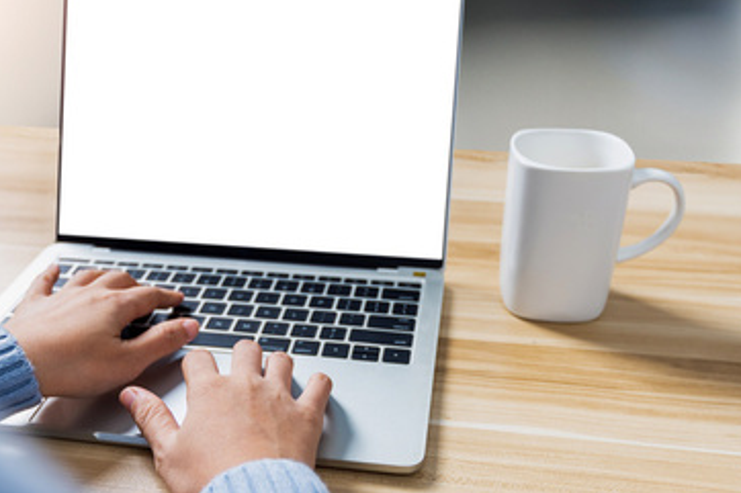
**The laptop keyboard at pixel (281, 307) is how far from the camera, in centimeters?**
Around 68.2 cm

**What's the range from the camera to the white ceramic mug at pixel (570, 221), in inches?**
Around 26.2 in

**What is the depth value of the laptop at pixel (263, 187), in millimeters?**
Around 737 mm

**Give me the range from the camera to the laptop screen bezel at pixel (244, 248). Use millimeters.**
Around 740 mm

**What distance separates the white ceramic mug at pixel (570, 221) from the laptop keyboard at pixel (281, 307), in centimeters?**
Around 20.8 cm

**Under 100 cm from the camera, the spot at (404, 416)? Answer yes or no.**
Yes

